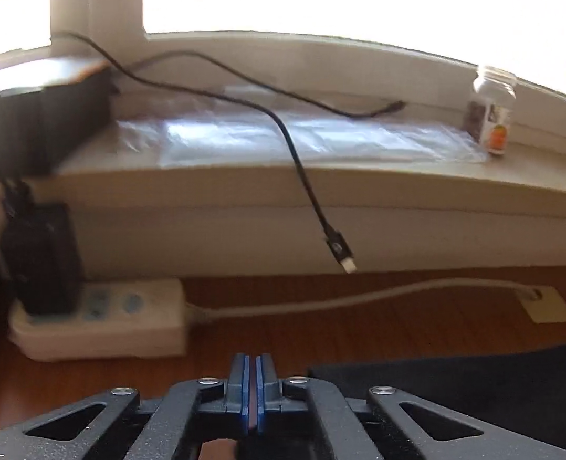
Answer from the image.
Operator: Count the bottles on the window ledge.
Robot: One
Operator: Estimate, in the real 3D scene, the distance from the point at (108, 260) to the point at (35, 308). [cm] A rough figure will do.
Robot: 8 centimeters.
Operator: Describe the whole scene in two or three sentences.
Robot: A gripper reaches toward a wooden surface beside a window ledge, where a white power strip with a black adapter plugged in sits on the left. Black cables, clear plastic packaging and a small bottle are on the ledge, with one cable end hanging down over its edge. A dark, flat item lies on the wooden surface at the lower right.
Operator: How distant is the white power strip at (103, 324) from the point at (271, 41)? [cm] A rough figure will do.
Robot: 28 centimeters.
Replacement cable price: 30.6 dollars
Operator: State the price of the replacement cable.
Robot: 30.6 dollars
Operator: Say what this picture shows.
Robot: It shows a gripper in front of a window ledge with cables, plastic packaging and a bottle, above a wooden surface holding a power strip.
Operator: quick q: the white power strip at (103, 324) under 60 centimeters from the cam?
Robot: Yes.
